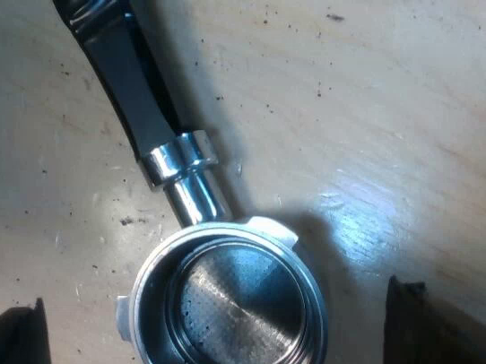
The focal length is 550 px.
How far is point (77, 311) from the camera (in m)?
0.22
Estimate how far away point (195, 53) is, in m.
0.20
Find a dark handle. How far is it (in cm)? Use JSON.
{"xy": [104, 26], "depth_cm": 18.1}
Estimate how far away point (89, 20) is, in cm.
18.2
